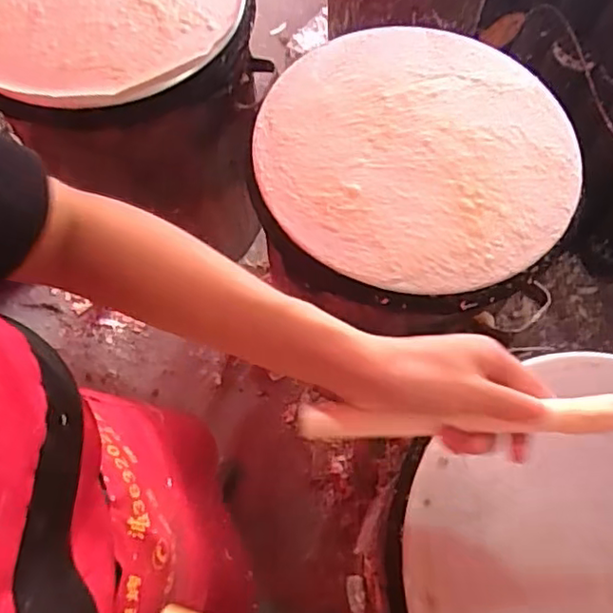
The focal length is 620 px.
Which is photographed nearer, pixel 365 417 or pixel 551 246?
pixel 365 417

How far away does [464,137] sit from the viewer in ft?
2.38

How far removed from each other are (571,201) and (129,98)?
53.7cm

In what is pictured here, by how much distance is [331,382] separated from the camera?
37.0 centimetres

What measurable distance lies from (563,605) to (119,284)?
0.44 meters

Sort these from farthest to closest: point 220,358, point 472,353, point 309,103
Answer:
point 220,358 → point 309,103 → point 472,353

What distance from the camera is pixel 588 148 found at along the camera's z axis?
142.2 centimetres

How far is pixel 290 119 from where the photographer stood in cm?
73.5

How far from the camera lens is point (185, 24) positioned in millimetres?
787

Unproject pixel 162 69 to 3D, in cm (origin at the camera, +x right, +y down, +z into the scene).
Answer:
(-17.4, -29.3, 75.5)

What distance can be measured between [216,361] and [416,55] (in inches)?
38.19

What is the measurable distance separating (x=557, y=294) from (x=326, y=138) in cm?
116.0

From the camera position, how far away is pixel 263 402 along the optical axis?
60.19 inches

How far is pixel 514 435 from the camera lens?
0.39 meters

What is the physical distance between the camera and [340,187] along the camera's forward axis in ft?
2.27

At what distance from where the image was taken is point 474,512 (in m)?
0.55

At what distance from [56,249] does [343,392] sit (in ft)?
0.65

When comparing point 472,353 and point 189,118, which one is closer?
point 472,353

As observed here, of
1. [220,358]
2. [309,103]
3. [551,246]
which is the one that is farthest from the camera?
[220,358]

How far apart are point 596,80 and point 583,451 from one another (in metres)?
1.10

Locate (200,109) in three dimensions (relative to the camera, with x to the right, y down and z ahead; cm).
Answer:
(-13.6, -25.8, 79.8)

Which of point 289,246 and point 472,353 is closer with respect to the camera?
point 472,353

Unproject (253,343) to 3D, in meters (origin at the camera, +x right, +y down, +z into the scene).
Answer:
(-0.031, 0.021, 0.372)
